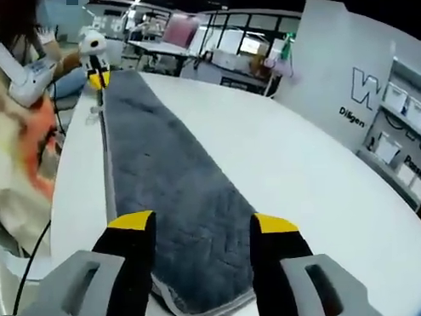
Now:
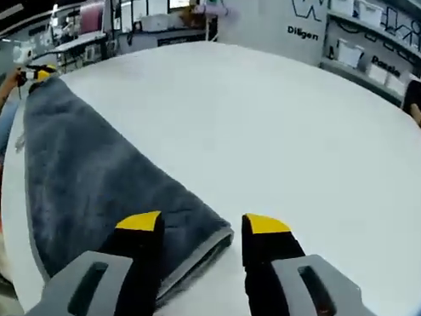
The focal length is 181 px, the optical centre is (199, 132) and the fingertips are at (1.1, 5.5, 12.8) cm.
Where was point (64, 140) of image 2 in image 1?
[155, 142]
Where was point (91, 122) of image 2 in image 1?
[184, 138]
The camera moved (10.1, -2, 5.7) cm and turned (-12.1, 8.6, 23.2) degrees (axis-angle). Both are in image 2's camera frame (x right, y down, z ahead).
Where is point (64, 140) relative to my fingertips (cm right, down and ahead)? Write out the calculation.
Match in image 1: (155, 142)
Lens distortion: too large to triangulate
Depth ~ 23.4 cm
Right of the camera ~ -22.0 cm
Down from the camera ~ 1.2 cm
Offset = (right, down, depth) - fingertips = (-22.0, 1.2, 23.4) - (1.1, 5.5, 12.8) = (-23.1, -4.3, 10.6) cm
Between the fingers? no
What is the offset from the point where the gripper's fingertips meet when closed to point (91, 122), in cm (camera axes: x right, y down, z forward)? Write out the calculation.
Match in image 1: (184, 138)
Lens distortion: too large to triangulate
Depth ~ 27.4 cm
Right of the camera ~ -18.7 cm
Down from the camera ~ -1.9 cm
Offset = (right, down, depth) - fingertips = (-18.7, -1.9, 27.4) - (1.1, 5.5, 12.8) = (-19.8, -7.4, 14.6) cm
Between the fingers? no
